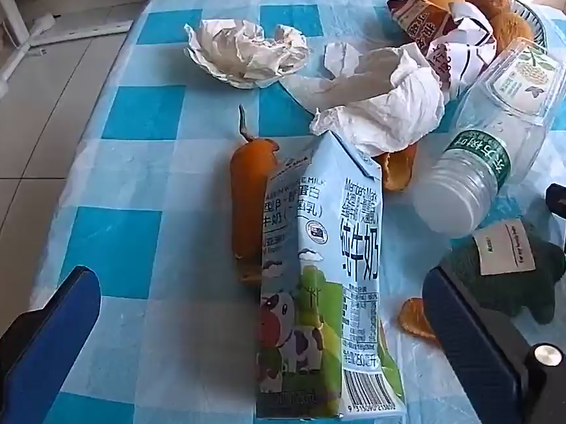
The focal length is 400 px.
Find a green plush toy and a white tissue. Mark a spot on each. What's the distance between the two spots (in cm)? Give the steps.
Green plush toy: pixel (512, 291), depth ≈ 16.0 cm
White tissue: pixel (234, 50), depth ≈ 27.0 cm
Difference in the image plane ≈ 19.8 cm
Depth difference = 27.0 - 16.0 = 11.0 cm
Total distance = √(difference in the image plane² + depth difference²) = √(19.8² + 11.0²) = 22.7 cm
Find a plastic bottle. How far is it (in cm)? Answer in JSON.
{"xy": [508, 109], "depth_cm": 19.2}
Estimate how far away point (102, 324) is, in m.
0.184
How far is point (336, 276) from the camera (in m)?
0.147
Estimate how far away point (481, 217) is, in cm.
17.8
